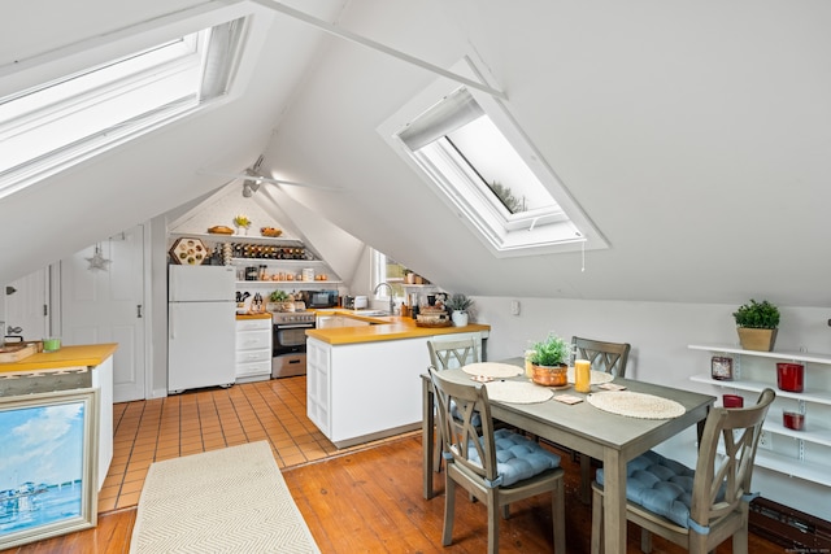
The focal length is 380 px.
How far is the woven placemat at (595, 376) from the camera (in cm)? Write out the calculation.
Edges: (567, 375), (614, 377)
Physical size ≈ 28.1 cm
Apparent size = √((614 - 567)² + (377 - 375)²) = 47 px
Depth = focal length × physical size / apparent size = 380 × 28.1 / 47 = 227.2 cm
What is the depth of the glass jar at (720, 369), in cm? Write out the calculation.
Edges: (721, 355), (721, 381)
Physical size ≈ 14.2 cm
Apparent size = 381 - 355 = 26 px
Depth = focal length × physical size / apparent size = 380 × 14.2 / 26 = 207.5 cm
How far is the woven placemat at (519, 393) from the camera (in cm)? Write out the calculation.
Edges: (486, 390), (553, 394)
Physical size ≈ 34.8 cm
Apparent size = √((553 - 486)² + (394 - 390)²) = 67 px
Depth = focal length × physical size / apparent size = 380 × 34.8 / 67 = 197.4 cm
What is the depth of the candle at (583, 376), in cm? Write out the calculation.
Edges: (582, 359), (582, 393)
Physical size ≈ 17.7 cm
Apparent size = 393 - 359 = 34 px
Depth = focal length × physical size / apparent size = 380 × 17.7 / 34 = 197.8 cm
